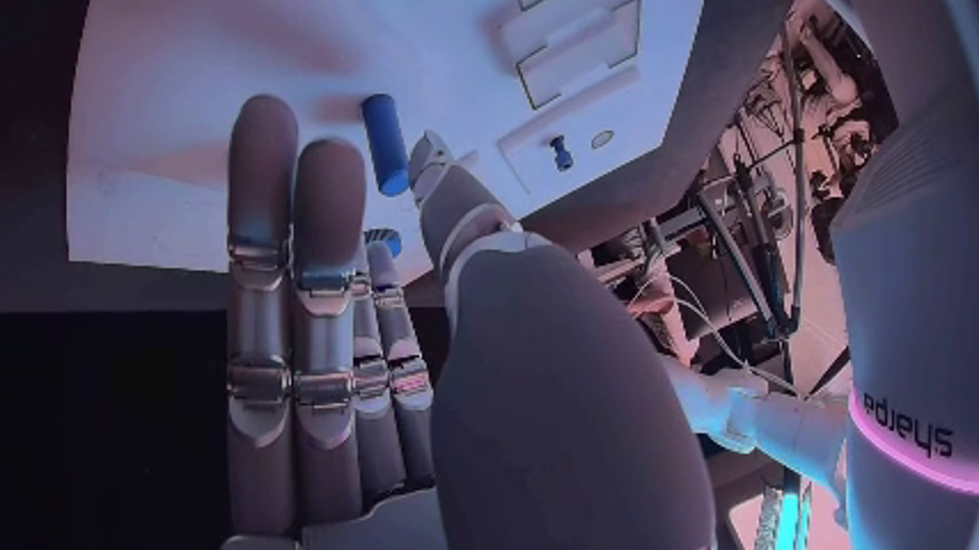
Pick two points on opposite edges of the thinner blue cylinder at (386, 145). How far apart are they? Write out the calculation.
Physical size ≈ 4.5 cm
Edges: (376, 94), (396, 193)
Apparent size = √((396 − 376)² + (193 − 94)²) = 101 px
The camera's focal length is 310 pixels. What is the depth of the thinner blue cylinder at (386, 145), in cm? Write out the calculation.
Distance from the camera = focal length × physical size / apparent size = 310 × 4.5 / 101 = 13.8 cm
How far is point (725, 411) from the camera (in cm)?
37.1
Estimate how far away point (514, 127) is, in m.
0.20
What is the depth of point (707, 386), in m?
0.38
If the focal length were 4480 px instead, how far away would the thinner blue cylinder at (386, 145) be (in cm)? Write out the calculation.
Distance from the camera = focal length × physical size / apparent size = 4480 × 4.5 / 101 = 199.6 cm
